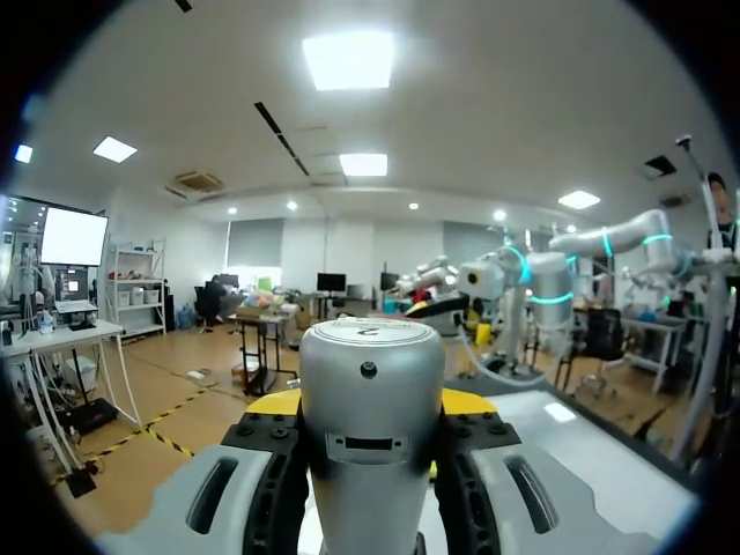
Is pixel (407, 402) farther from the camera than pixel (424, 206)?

no

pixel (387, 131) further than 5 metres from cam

no

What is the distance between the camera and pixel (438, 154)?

2.65 metres

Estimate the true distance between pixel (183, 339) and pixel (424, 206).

4.99 metres

